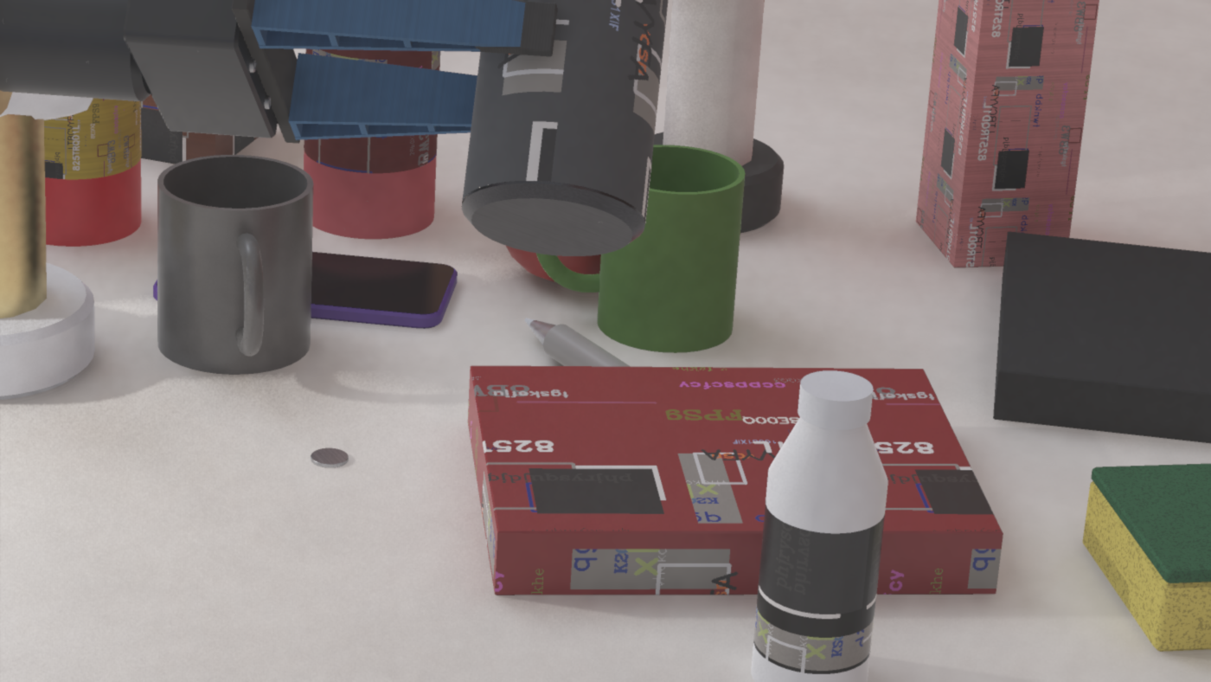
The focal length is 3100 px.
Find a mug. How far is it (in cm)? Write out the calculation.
Pixel: (234, 264)
Endpoints: (235, 155), (235, 374)
Apparent size = 374 - 155 = 219 px
Physical size ~ 11.9 cm
Distance from the camera = focal length * physical size / apparent size = 3100 * 11.9 / 219 = 168.4 cm
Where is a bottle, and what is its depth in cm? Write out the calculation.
Pixel: (822, 539)
Endpoints: (764, 523), (882, 534)
Apparent size = sqrt((882 - 764)**2 + (534 - 523)**2) = 119 px
Physical size ~ 4.9 cm
Distance from the camera = focal length * physical size / apparent size = 3100 * 4.9 / 119 = 127.6 cm
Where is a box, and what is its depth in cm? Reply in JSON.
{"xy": [697, 479], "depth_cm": 142.9}
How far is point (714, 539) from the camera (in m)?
1.384
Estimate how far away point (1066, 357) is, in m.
1.594
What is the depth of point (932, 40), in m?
2.155
